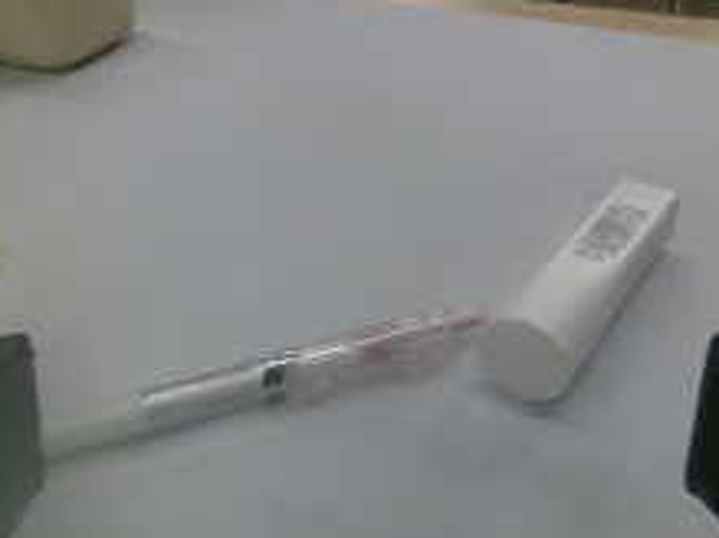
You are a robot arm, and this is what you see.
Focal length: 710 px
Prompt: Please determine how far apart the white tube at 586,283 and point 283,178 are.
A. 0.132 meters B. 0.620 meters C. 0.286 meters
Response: A

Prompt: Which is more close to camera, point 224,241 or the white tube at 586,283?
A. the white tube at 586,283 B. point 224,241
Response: A

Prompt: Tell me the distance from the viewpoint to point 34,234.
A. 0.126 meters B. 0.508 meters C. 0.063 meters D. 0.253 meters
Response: D

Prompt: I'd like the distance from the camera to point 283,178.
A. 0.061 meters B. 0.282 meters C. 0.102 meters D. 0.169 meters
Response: B

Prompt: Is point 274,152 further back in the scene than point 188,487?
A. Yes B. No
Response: A

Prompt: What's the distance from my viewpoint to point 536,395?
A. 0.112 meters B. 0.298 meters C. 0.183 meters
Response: C

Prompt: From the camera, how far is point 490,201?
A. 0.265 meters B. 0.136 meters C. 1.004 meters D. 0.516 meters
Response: A

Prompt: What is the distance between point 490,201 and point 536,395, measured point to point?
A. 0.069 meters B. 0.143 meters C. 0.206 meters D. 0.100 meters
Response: D

